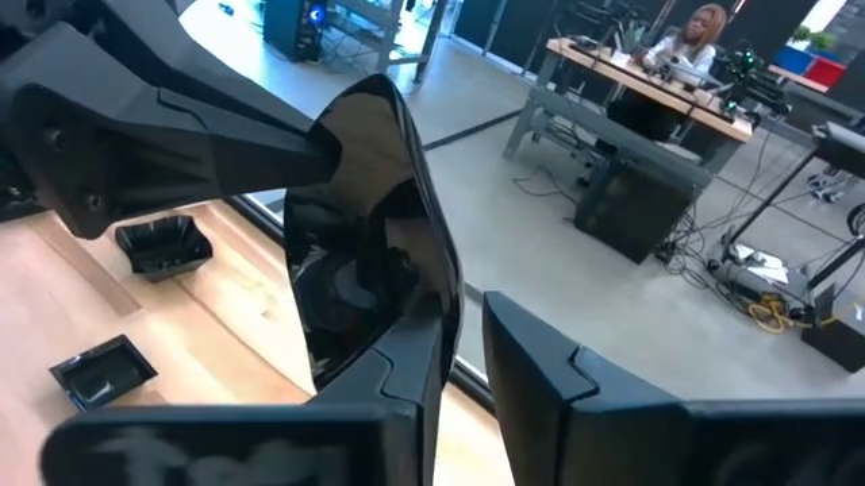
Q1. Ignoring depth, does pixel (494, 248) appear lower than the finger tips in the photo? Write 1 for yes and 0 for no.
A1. 0

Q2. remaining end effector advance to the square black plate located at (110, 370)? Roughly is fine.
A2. 0.24 m

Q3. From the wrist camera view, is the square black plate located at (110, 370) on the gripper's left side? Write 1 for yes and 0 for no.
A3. 1

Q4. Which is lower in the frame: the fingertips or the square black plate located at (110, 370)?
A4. the square black plate located at (110, 370)

